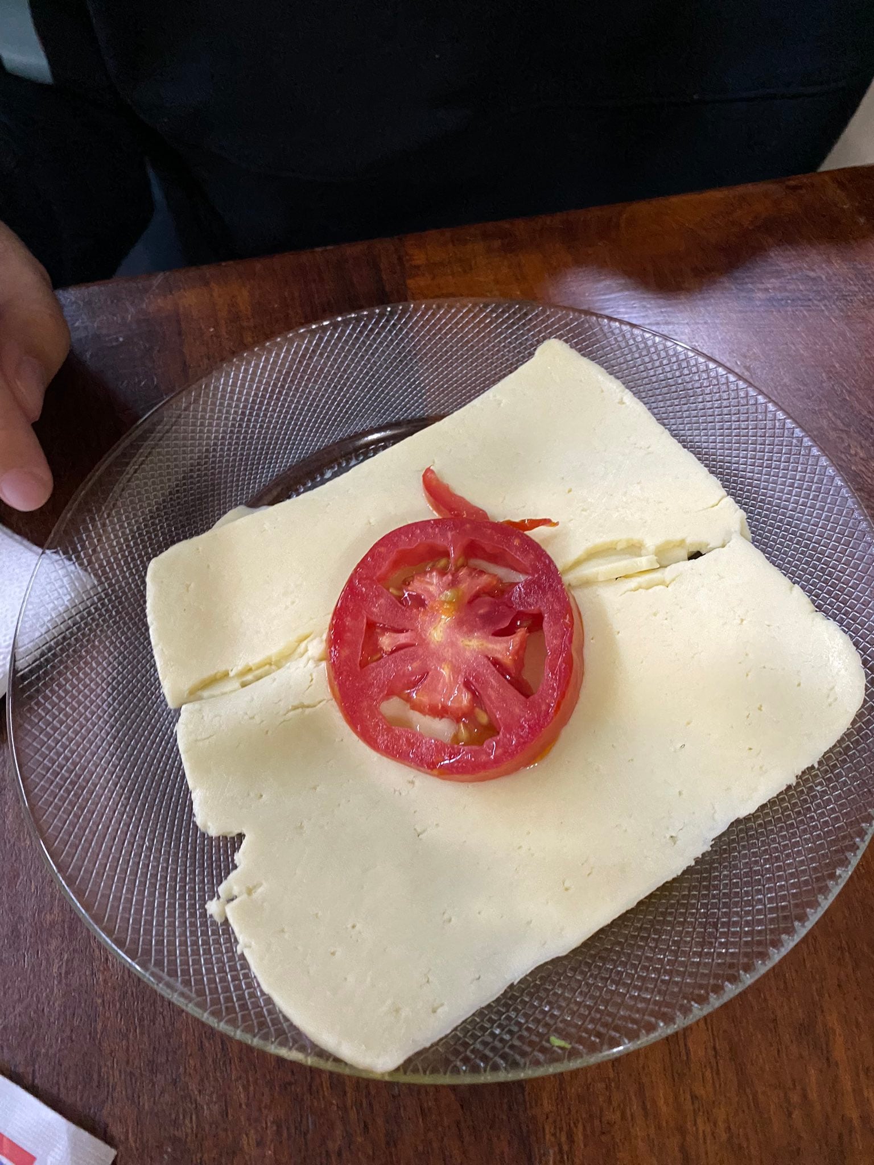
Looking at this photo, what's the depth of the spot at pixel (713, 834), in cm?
23 cm
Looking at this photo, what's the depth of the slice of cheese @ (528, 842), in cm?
23 cm
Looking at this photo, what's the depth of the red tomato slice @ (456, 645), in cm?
24 cm
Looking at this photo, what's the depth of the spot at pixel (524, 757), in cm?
23 cm
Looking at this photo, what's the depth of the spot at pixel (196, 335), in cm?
32 cm
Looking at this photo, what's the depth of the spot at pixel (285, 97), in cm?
32 cm
